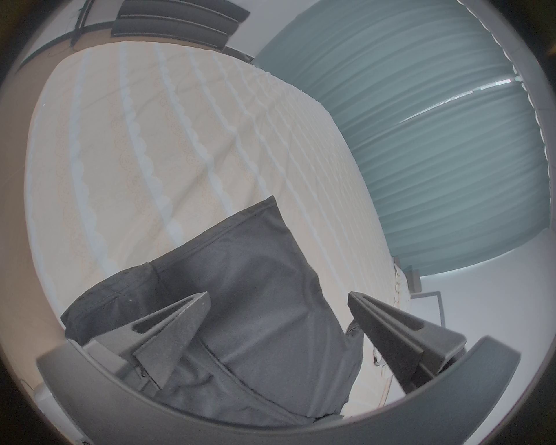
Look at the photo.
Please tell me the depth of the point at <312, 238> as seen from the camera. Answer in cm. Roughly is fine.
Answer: The depth is 32 centimeters.
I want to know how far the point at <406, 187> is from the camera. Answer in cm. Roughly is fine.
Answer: That's 113 centimeters.
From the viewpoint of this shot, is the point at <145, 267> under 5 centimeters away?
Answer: No
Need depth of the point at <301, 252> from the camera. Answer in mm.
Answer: Around 266 millimeters.
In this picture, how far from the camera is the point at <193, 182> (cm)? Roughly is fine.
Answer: It's 17 centimeters away.
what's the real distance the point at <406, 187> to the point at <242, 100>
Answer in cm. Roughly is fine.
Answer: approx 154 centimeters
